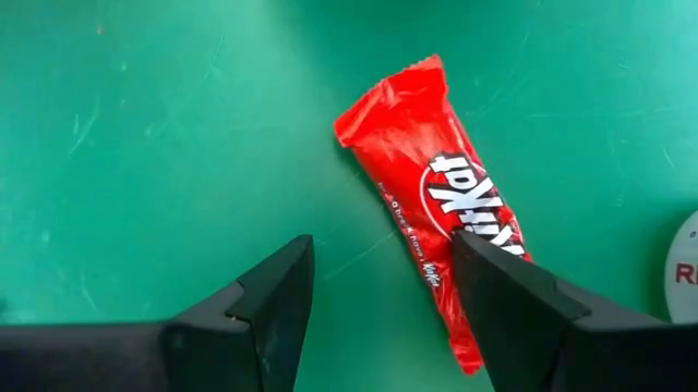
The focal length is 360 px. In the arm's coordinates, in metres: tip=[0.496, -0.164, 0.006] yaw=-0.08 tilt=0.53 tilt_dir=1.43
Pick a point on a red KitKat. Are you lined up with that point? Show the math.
Red KitKat: pixel (442, 207)
Going straight down, the gripper lands at: (381, 254)
Gap right in the picture ≈ 0.016 m
Gap up in the picture ≈ 0.014 m
Picture right, in the arm's axes = (cos(yaw), sin(yaw)) = (cos(-0.08), sin(-0.08)) = (0.997, -0.080)
Picture up, in the arm's axes = (-sin(yaw), cos(yaw)) = (0.080, 0.997)
Move = gap right · picture right + gap up · picture up = 0.016 · (0.997, -0.080) + 0.014 · (0.080, 0.997) = (0.017, 0.013) m
Goal = tip + move = (0.496, -0.164) + (0.017, 0.013) = (0.513, -0.151) m
Distance to move = √(0.017² + 0.013²) = 0.021 m
Lined up (within 0.02 m)? 0.021 ≥ 0.02, so no
